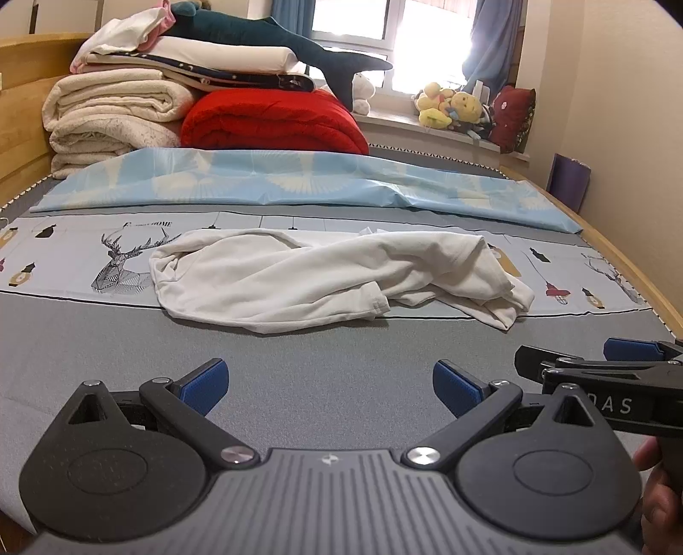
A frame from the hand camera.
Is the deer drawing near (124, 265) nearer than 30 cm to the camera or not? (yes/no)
no
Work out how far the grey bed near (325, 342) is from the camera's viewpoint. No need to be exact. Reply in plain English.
The depth is 40 cm.
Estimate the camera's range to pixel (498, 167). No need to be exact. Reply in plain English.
Estimated at 145 cm.
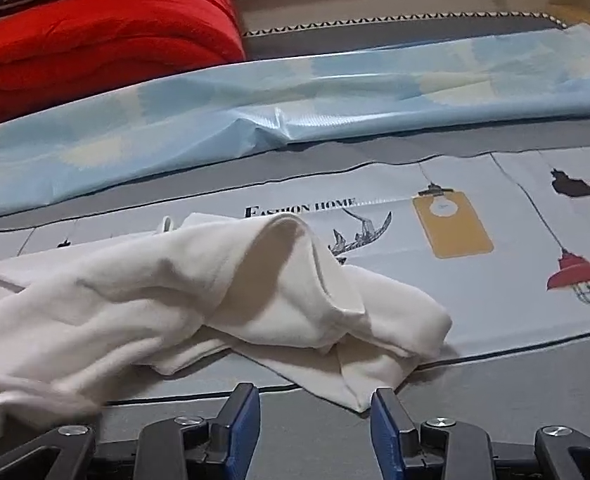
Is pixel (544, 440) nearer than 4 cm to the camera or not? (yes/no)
no
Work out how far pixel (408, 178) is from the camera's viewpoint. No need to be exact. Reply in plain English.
The depth is 62 cm.
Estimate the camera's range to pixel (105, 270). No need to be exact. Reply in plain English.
Estimated at 40 cm.
